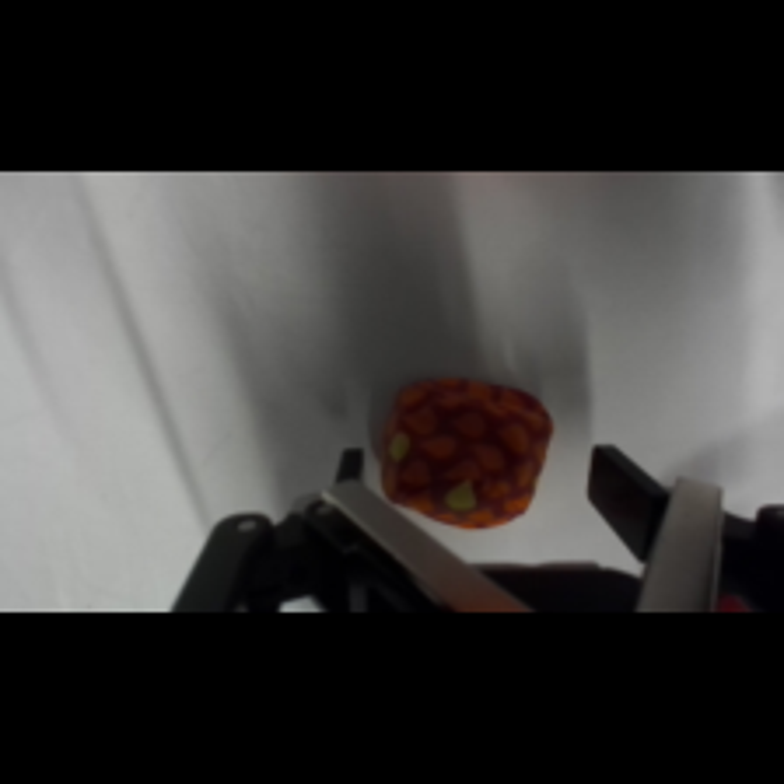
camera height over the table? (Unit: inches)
roughly 7.3 inches
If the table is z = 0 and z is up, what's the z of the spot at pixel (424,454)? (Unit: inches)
roughly 1.7 inches
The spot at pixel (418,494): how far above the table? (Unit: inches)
roughly 1.8 inches
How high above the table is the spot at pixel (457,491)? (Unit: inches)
roughly 1.9 inches
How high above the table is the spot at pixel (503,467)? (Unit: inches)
roughly 1.8 inches
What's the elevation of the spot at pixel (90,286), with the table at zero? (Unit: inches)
roughly 0.0 inches
